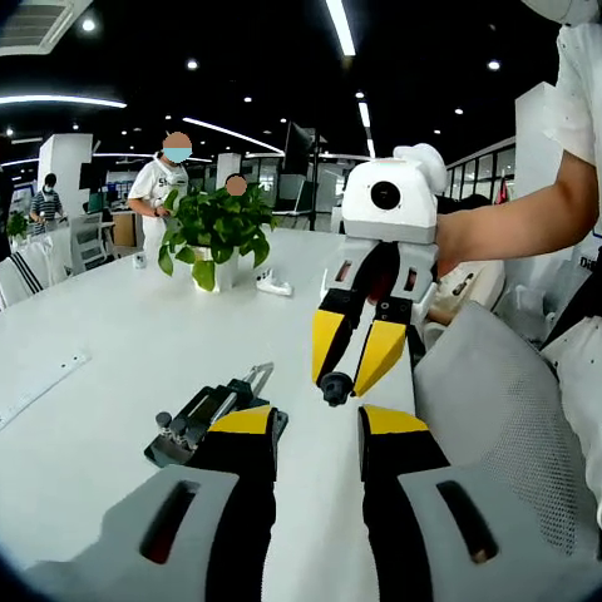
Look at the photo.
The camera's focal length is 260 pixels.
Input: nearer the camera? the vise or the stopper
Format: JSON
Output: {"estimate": "stopper"}
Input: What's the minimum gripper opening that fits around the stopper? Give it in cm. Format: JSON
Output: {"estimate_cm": 1.8}
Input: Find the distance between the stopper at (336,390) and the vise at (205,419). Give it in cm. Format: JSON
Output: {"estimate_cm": 19.0}
